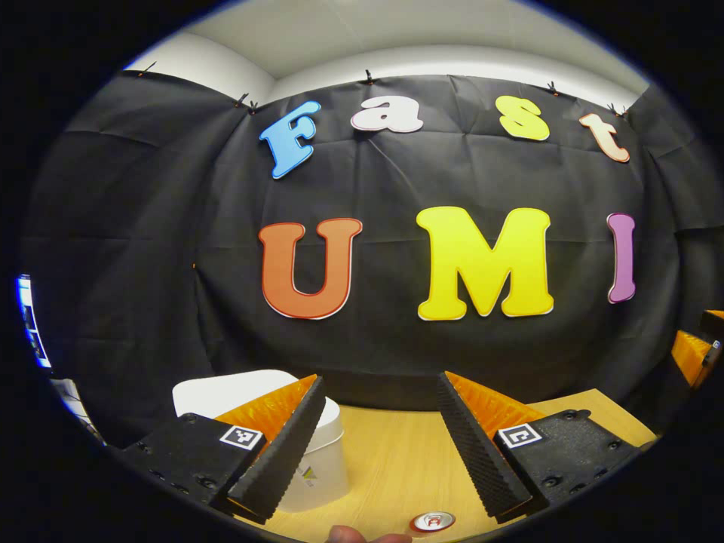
<question>i need the depth for the table at pixel [396, 452]</question>
<answer>Approximately 396mm</answer>
<question>Can you measure the surface at [208, 361] to the table at pixel [396, 452]?</question>
<answer>Approximately 693mm</answer>
<question>Can you measure the surface at [544, 297] to the surface at [472, 439]?</question>
<answer>Approximately 543mm</answer>
<question>Measure the straight-line distance from the surface at [478, 106] to the surface at [283, 253].</question>
<answer>Approximately 794mm</answer>
<question>How far does the camera sit from the surface at [536, 405]?</question>
<answer>Approximately 439mm</answer>
<question>please estimate depth for the surface at [208, 361]</question>
<answer>Approximately 678mm</answer>
